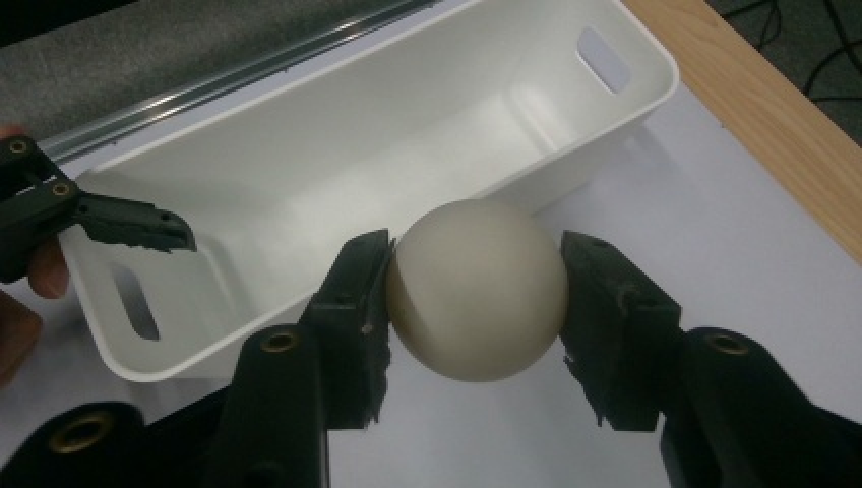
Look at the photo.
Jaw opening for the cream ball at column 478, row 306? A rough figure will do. Around 0.04m.
